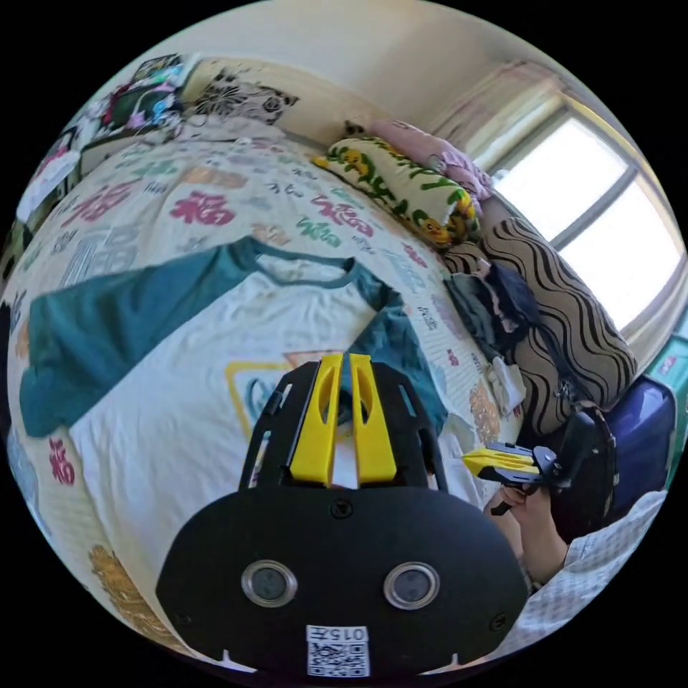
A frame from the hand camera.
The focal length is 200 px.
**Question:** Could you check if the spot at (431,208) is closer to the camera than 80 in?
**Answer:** Yes.

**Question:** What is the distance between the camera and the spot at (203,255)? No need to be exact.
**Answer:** 12 in.

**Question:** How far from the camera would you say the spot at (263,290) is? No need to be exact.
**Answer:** 13 in.

